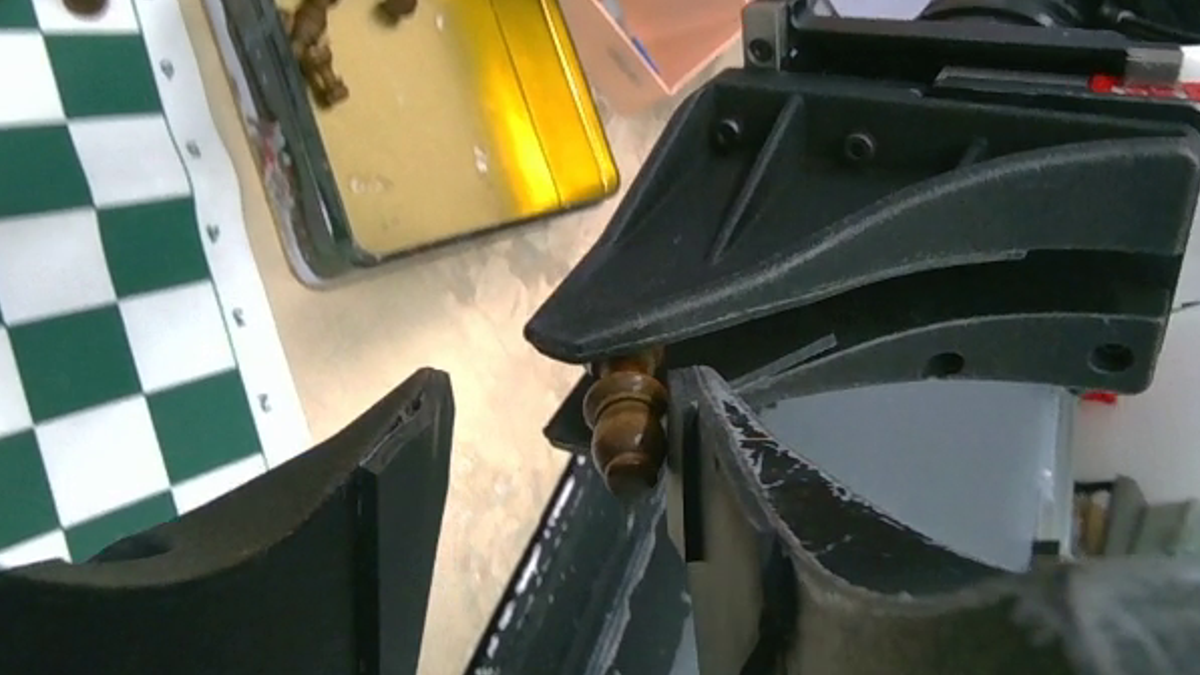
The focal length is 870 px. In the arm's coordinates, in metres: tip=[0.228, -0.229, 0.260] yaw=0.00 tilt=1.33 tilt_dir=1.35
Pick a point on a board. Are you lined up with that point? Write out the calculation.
Board: pixel (25, 388)
Going straight down, the gripper lands at: (141, 510)
Gap right in the image ≈ -0.047 m
Gap up in the image ≈ 0.037 m
Image right, in the arm's axes = (cos(yaw), sin(yaw)) = (cos(0.00), sin(0.00)) = (1.000, 0.000)
Image up, in the arm's axes = (-sin(yaw), cos(yaw)) = (0.000, 1.000)
Move = gap right × image right + gap up × image up = -0.047 × (1.000, 0.000) + 0.037 × (0.000, 1.000) = (-0.047, 0.037) m
Goal = tip + move = (0.228, -0.229) + (-0.047, 0.037) = (0.181, -0.192) m
Length of the move = √((-0.047)² + 0.037²) = 0.060 m
Lined up (within 0.02 m)? 0.060 ≥ 0.02, so no
